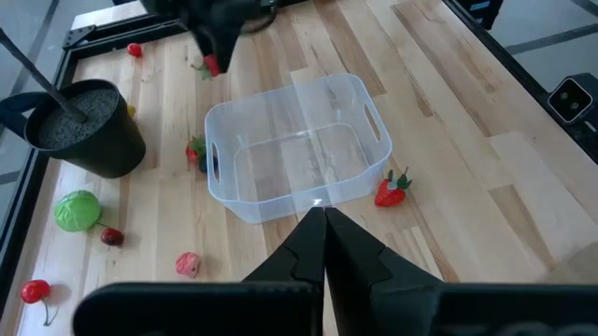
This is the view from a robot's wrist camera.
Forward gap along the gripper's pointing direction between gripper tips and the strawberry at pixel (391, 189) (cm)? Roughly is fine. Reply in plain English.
Looking down the gripper's axis, the fingertips are behind the strawberry at pixel (391, 189) by 22 centimeters.

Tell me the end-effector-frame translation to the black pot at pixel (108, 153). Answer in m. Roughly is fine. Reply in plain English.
In the end effector's own frame, reaching the black pot at pixel (108, 153) takes a move of 0.26 meters left, 0.05 meters down and 0.27 meters forward.

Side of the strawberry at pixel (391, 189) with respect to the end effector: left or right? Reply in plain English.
In this image, the strawberry at pixel (391, 189) sits on the gripper's right.

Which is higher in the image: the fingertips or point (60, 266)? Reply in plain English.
In the image, the fingertips appear higher than point (60, 266).

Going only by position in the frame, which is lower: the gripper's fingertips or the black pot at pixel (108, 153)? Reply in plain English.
In the frame, the gripper's fingertips appear lower than the black pot at pixel (108, 153).

